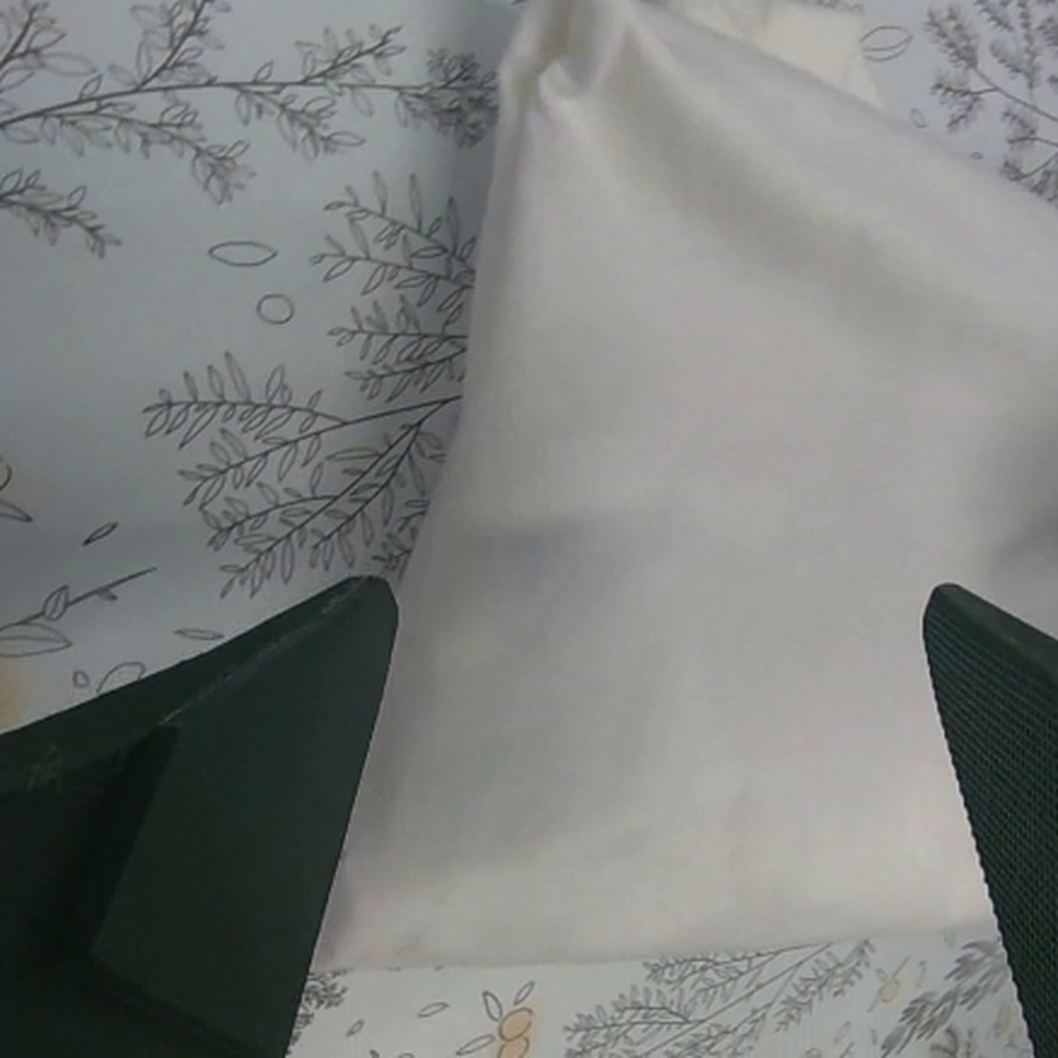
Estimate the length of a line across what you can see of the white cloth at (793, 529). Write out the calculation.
Actual size ≈ 20.4 cm
Edge pixels: (706, 951), (880, 114)
Apparent size = √((880 - 706)² + (951 - 114)²) = 855 px
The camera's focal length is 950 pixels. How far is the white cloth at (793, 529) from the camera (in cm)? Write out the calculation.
Depth = focal length · actual size / apparent size = 950 · 20.4 / 855 = 22.7 cm
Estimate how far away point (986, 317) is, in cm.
24.6
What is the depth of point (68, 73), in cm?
15.1
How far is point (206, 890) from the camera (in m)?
0.09
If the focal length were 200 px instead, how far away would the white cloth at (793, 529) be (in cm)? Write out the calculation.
Depth = focal length · actual size / apparent size = 200 · 20.4 / 855 = 4.8 cm
